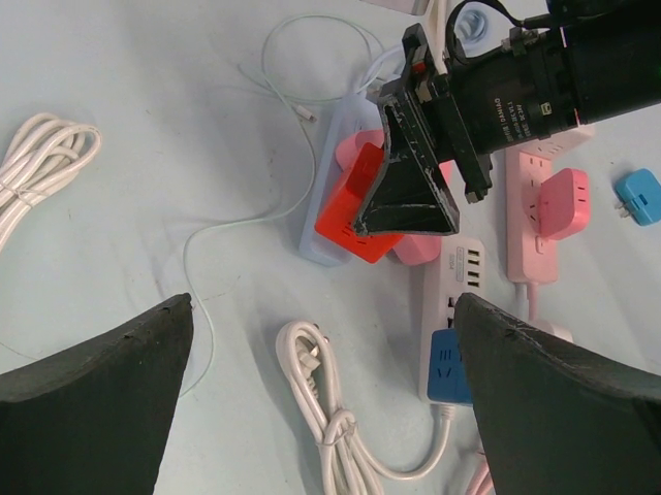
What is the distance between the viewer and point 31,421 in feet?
0.225

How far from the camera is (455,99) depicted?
258mm

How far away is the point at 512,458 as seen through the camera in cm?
10.3

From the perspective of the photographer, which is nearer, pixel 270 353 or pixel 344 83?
pixel 270 353

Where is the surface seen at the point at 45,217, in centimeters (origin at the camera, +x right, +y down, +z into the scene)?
(-23.0, -2.5, 35.5)

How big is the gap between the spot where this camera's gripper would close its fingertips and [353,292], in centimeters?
27.0

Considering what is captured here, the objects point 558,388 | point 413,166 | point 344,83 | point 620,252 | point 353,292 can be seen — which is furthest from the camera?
point 620,252

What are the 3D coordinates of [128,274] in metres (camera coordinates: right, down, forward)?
(-0.166, 0.022, 0.362)

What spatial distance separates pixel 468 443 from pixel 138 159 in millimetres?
394

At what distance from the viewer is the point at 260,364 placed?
1.224ft

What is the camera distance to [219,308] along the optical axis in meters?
0.376

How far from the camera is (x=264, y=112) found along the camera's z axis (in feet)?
1.452

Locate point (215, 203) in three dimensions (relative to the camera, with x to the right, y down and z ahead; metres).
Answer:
(-0.104, -0.040, 0.401)

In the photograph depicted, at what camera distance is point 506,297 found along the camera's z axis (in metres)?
0.467

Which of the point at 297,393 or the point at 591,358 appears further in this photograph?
the point at 297,393

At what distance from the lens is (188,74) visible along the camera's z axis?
42.9 cm

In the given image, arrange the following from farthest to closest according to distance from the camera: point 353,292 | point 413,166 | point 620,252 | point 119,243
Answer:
point 620,252
point 353,292
point 119,243
point 413,166

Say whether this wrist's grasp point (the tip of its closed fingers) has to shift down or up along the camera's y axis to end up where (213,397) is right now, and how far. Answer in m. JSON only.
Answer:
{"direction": "down", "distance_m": 0.101}

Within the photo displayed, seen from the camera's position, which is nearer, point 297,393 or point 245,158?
point 297,393

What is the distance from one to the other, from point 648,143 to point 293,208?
51.8 centimetres

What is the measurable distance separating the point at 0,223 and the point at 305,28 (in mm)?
352

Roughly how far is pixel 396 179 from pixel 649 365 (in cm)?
42.6

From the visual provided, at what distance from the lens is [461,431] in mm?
409

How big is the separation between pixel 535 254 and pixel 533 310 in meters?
0.059

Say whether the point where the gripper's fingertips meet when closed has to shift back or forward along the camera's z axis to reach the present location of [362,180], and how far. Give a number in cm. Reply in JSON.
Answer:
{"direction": "forward", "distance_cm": 17.8}

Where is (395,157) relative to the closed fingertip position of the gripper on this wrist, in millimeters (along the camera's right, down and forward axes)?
(41, -73, 114)

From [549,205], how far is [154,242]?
1.263 ft
